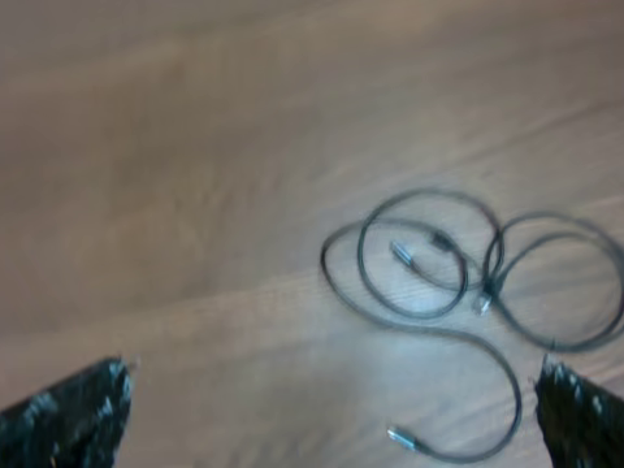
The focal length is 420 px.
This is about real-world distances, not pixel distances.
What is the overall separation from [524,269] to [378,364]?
0.184 m

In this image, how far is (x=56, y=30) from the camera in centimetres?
60.5

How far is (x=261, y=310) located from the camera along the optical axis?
0.457m

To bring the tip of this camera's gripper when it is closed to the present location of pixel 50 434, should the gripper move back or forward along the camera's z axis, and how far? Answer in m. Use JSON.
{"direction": "back", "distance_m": 0.023}

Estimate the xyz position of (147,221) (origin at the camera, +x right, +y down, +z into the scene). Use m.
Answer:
(-0.190, -0.014, 0.504)

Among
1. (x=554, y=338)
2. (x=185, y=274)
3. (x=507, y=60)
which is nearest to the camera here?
(x=554, y=338)

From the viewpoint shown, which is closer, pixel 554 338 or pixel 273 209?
pixel 554 338

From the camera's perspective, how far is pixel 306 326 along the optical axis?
17.53 inches

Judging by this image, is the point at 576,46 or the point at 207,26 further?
the point at 207,26

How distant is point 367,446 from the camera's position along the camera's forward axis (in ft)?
1.326

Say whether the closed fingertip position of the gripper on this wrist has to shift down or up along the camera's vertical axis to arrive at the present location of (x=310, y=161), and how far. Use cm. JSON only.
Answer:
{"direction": "up", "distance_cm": 11.9}

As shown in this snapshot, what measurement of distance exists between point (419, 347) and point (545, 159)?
0.261 meters

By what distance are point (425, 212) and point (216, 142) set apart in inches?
10.47

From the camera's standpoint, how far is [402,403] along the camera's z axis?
41.1cm

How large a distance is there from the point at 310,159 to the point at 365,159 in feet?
0.217

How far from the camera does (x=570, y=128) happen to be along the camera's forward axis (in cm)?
47.7

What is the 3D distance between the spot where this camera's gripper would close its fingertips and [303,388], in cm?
35.5

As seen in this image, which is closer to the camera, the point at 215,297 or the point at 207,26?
the point at 215,297

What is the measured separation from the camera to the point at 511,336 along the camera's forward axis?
0.417m

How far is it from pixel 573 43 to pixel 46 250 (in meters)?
0.691

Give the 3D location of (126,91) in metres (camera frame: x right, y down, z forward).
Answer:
(-0.241, -0.186, 0.565)

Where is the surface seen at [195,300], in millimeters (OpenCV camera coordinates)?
(-126, 73, 469)

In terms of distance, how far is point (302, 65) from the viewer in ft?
1.791

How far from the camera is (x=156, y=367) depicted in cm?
45.2

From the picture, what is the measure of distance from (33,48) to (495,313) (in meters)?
0.686

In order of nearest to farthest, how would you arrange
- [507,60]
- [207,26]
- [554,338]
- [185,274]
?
[554,338] → [185,274] → [507,60] → [207,26]

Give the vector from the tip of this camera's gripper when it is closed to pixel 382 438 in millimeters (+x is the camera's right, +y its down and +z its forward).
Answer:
(64, 165, 310)
